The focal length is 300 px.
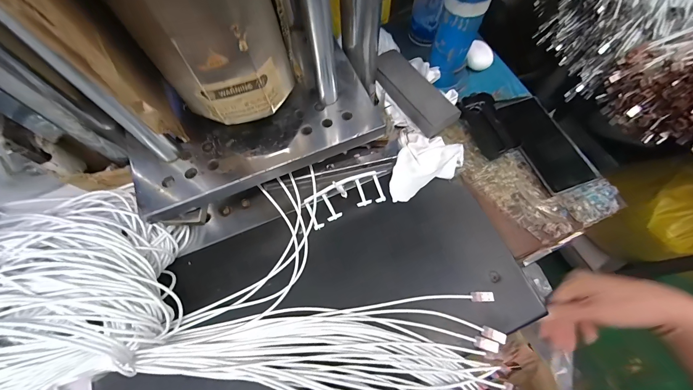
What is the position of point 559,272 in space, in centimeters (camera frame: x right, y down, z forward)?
(79.7, 28.9, 113.1)

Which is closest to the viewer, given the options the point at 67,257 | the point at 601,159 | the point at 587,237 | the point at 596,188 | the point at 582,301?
the point at 67,257

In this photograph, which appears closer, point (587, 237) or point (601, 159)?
point (587, 237)

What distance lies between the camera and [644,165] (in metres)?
1.099

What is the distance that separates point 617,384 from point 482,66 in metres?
1.238

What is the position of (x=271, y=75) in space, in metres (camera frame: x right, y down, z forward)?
(-0.071, -0.114, 0.288)

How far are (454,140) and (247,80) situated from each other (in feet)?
1.079

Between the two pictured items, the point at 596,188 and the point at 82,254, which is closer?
the point at 82,254

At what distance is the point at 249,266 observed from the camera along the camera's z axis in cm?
41.0

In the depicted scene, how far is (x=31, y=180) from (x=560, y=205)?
0.789m

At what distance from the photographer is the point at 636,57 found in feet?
1.801

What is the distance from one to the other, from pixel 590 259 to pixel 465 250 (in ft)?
3.187

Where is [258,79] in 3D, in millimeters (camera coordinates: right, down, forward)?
(-79, -105, 274)

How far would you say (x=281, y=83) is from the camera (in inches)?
12.05

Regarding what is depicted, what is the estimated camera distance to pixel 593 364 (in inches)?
42.86

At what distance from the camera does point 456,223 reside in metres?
0.424

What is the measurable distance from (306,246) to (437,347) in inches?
8.14

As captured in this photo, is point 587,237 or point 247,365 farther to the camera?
point 587,237

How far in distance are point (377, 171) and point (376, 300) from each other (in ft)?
0.597

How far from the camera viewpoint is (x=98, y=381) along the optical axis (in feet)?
1.193

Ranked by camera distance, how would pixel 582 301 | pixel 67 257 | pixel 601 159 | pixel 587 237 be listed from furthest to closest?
pixel 601 159
pixel 587 237
pixel 582 301
pixel 67 257

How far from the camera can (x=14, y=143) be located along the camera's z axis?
31.6cm

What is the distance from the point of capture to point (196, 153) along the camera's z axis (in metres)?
0.338
